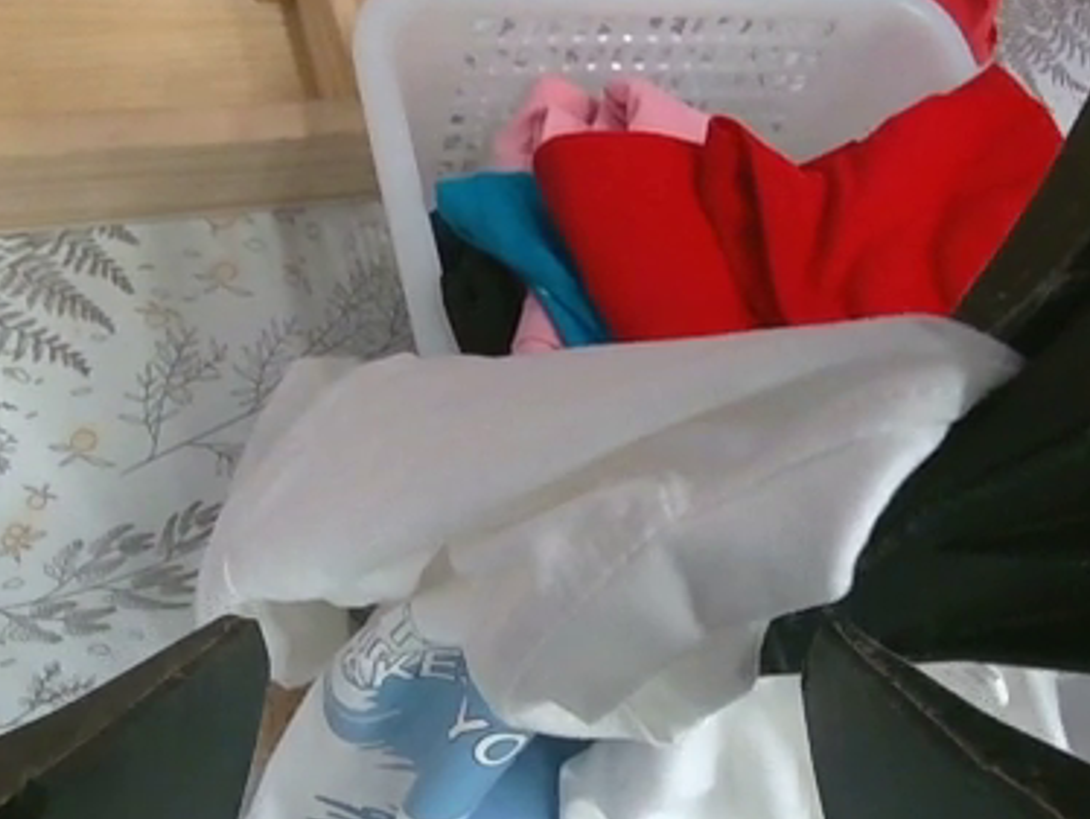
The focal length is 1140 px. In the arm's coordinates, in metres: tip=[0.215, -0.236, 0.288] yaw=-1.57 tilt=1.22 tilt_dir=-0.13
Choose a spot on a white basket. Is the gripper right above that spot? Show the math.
White basket: pixel (805, 53)
Spot straight below the gripper: (490, 667)
Gap right in the picture ≈ 0.190 m
Gap up in the picture ≈ 0.303 m
Picture right, in the arm's axes = (cos(yaw), sin(yaw)) = (cos(-1.57), sin(-1.57)) = (0.001, -1.000)
Picture up, in the arm's axes = (-sin(yaw), cos(yaw)) = (1.000, 0.001)
Move = gap right · picture right + gap up · picture up = 0.190 · (0.001, -1.000) + 0.303 · (1.000, 0.001) = (0.303, -0.190) m
New position = tip + move = (0.215, -0.236) + (0.303, -0.190) = (0.518, -0.426) m
Length of the move = √(0.303² + (-0.190)²) = 0.358 m
Lined up (within 0.02 m)? 0.358 ≥ 0.02, so no
